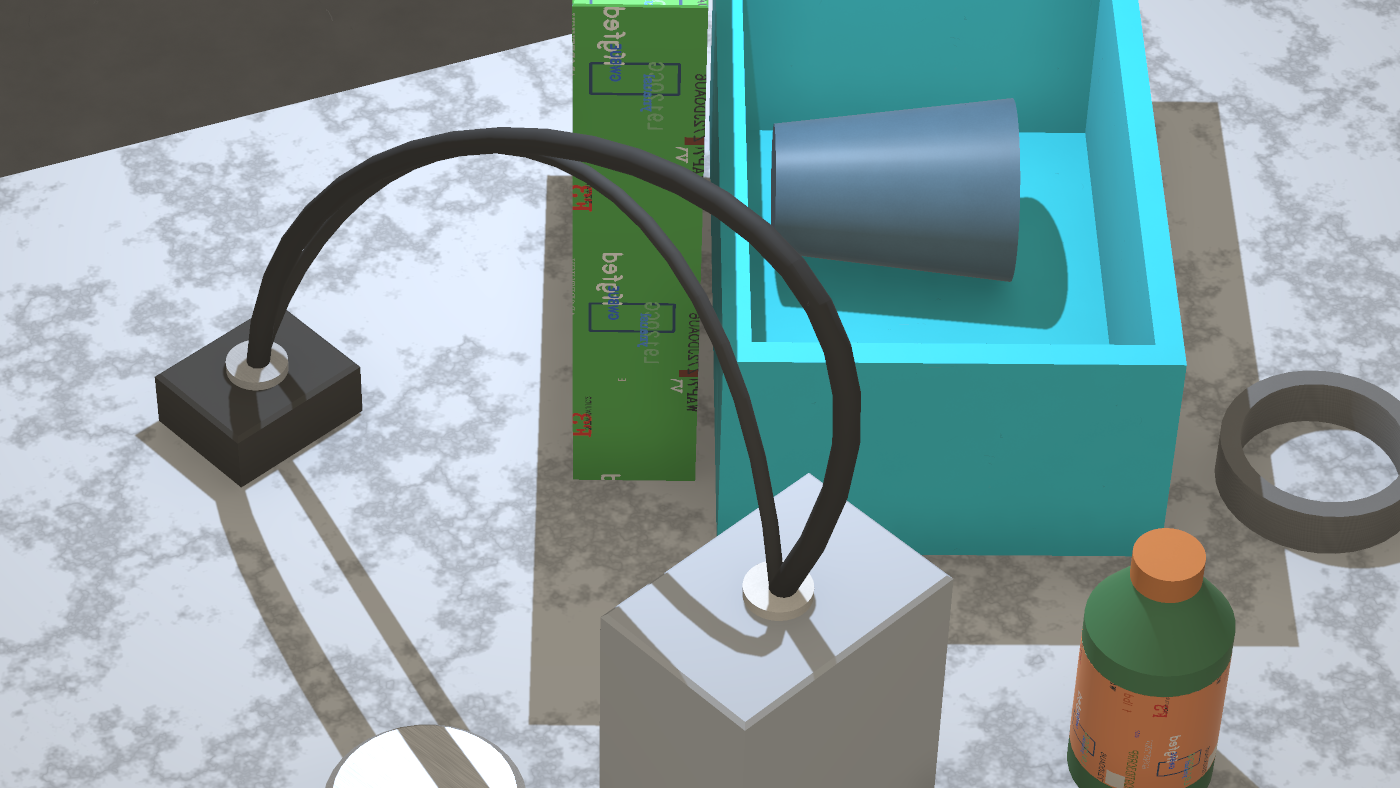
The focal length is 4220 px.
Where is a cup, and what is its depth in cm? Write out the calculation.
Location: (903, 188)
Edge pixels: (771, 190), (1019, 190)
Size in pixels = 1019 - 771 = 248 px
Physical size ≈ 11.6 cm
Distance from the camera = focal length × physical size / size in pixels = 4220 × 11.6 / 248 = 197.4 cm
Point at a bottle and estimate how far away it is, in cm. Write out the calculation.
Location: (1152, 671)
Edge pixels: (1079, 652), (1228, 670)
Size in pixels = √((1228 - 1079)² + (670 - 652)²) = 150 px
Physical size ≈ 6.2 cm
Distance from the camera = focal length × physical size / size in pixels = 4220 × 6.2 / 150 = 174.4 cm
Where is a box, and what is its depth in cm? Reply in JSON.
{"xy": [614, 262], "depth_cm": 183.6}
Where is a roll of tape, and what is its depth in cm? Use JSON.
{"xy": [1288, 509], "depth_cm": 189.4}
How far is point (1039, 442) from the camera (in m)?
1.852
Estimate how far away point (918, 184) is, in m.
1.970
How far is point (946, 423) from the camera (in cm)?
184.3
